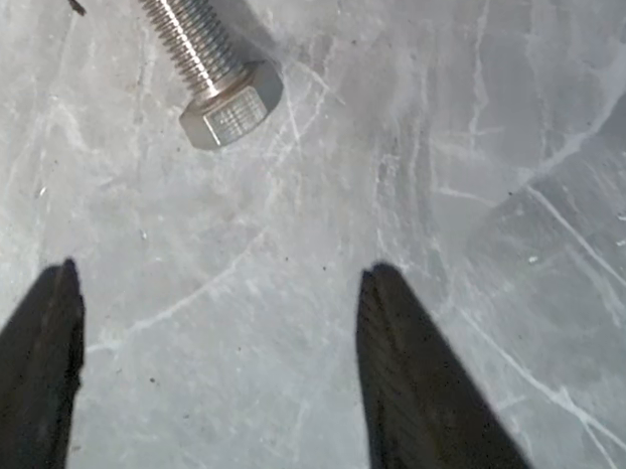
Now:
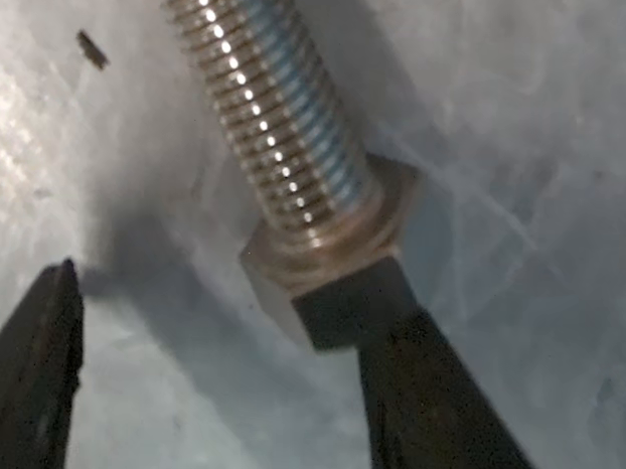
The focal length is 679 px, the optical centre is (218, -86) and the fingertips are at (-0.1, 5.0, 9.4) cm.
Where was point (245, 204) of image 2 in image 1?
[171, 87]
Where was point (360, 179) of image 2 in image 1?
[234, 63]
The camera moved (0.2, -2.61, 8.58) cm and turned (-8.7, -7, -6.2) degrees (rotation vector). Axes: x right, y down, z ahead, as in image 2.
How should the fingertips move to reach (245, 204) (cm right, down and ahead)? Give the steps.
Same point in image 1: (171, 87)
Lens distortion: small
Corrected for the turn = (171, 87) rotated by (8.7, 7, 6.2) degrees = (242, -21)
Parallax in y = -21 - 204 = -225 px
Pixels from centre = -21 - (-86) = 65 px
Depth = (focal length · move down - pixels from centre · move ahead) / parallax = (679 · (-2.61) - 65 · 8.58) / (-225) = (-1772.19 - 557.7) / (-225) = -2329.89 / (-225) = 10.4 cm
Right of the camera ≈ 0.4 cm
Down from the camera ≈ 4.2 cm
Offset = (right, down, depth) - fingertips = (0.4, 4.2, 10.4) - (-0.1, 5.0, 9.4) = (0.5, -0.8, 1.0) cm
Is that point where the fingertips would close? maybe
